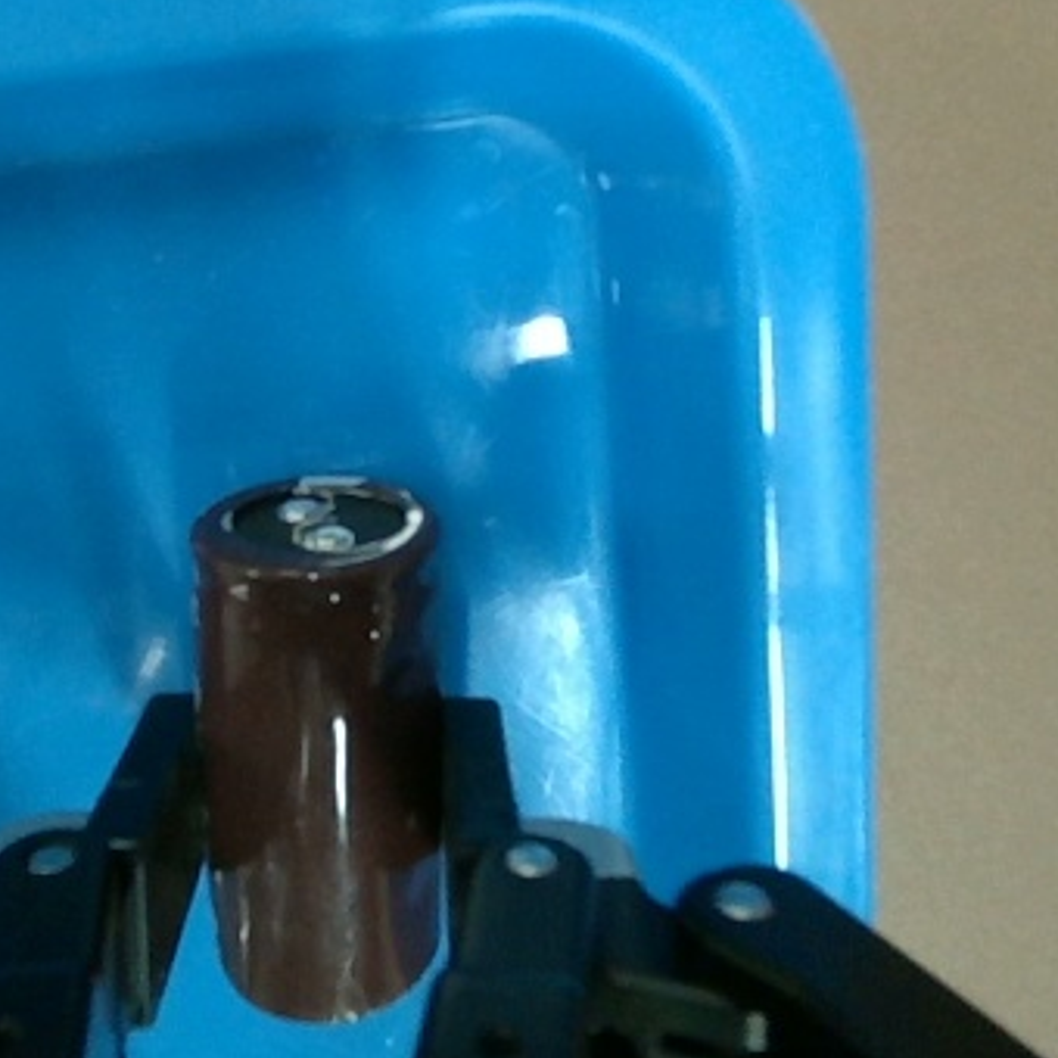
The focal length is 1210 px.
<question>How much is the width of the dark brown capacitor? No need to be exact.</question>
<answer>1 inch.</answer>
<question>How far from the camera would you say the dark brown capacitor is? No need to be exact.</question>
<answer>5 inches.</answer>
